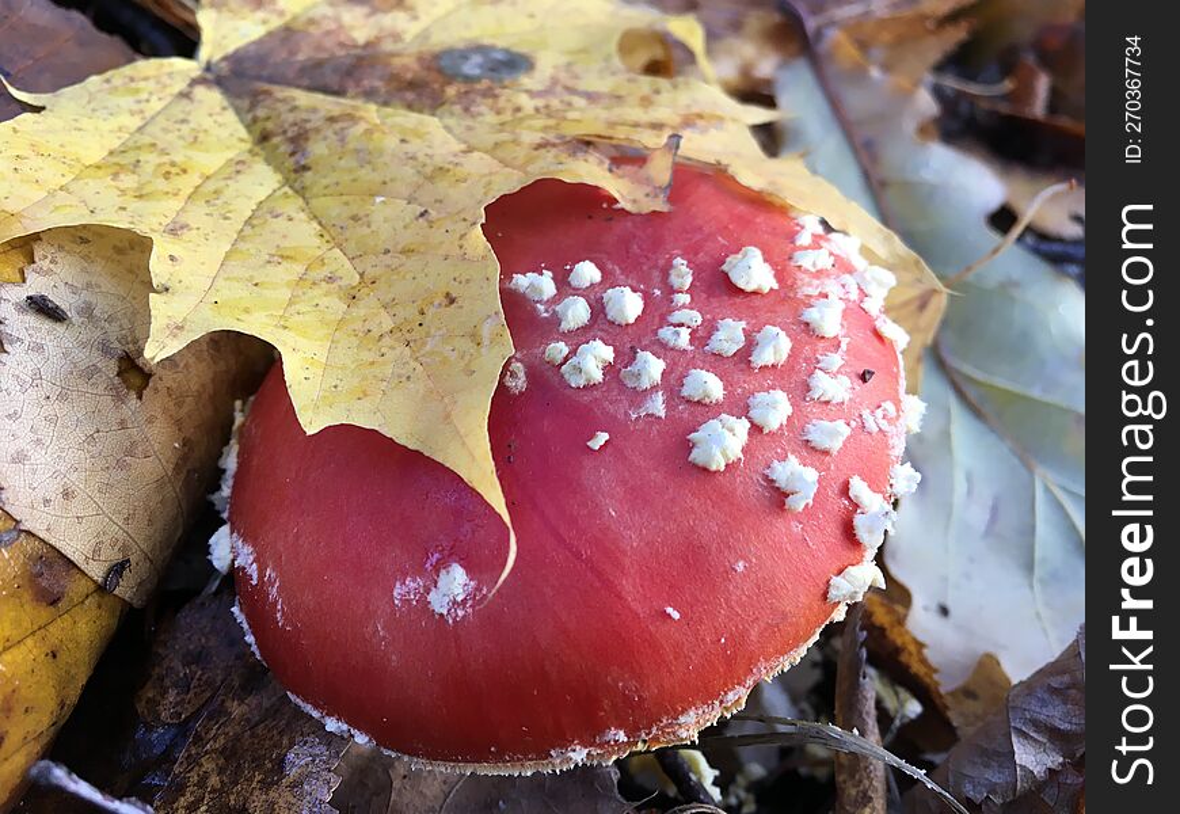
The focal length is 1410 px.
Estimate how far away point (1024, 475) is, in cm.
21.8
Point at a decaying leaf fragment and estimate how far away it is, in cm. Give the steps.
Position in the image: (979, 402)
Opposite edges: (844, 38), (1028, 673)
Apparent size = sqrt((1028 - 844)^2 + (673 - 38)^2) = 661 px
True size: about 10.4 cm
Distance = focal length * true size / apparent size = 1410 * 10.4 / 661 = 22.2 cm
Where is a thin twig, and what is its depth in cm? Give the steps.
Position in the image: (1013, 231)
Opposite edges: (947, 286), (1073, 179)
Apparent size = sqrt((1073 - 947)^2 + (286 - 179)^2) = 165 px
True size: about 2.4 cm
Distance = focal length * true size / apparent size = 1410 * 2.4 / 165 = 20.5 cm
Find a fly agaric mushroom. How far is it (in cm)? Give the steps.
Position in the image: (587, 514)
Opposite edges: (295, 693), (886, 286)
Apparent size = sqrt((886 - 295)^2 + (693 - 286)^2) = 718 px
True size: about 8.0 cm
Distance = focal length * true size / apparent size = 1410 * 8.0 / 718 = 15.7 cm
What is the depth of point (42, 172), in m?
0.165
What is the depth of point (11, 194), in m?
0.161
